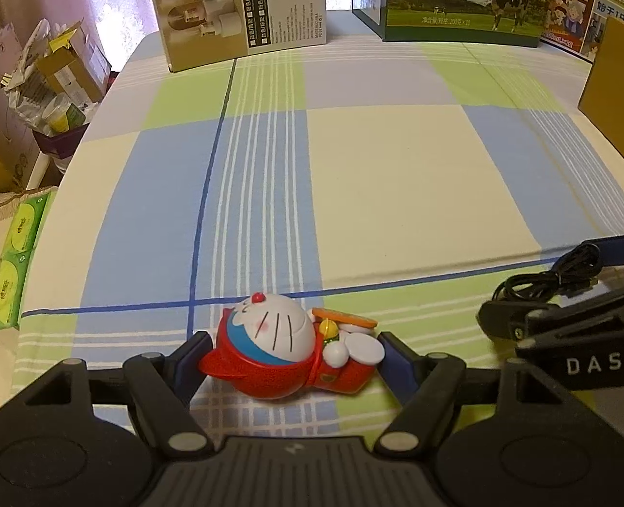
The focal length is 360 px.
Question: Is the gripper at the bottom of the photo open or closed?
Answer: The gripper is open, with its two fingers held apart on either side of a small figurine.

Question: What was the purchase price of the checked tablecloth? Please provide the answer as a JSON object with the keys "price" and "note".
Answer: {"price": null, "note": "The price of the tablecloth cannot be determined from the photo."}

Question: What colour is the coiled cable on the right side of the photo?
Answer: The coiled cable is black.

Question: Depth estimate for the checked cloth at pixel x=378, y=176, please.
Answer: 9.4 inches

